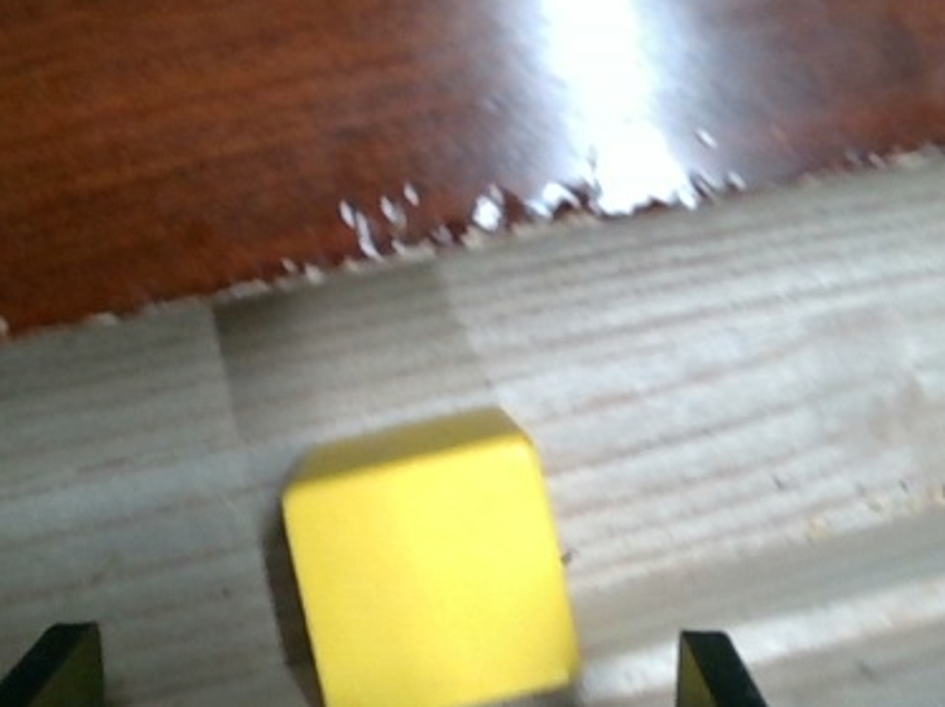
> How far are the tips of the gripper jaws from the yellow block located at x=420, y=523?
29 mm
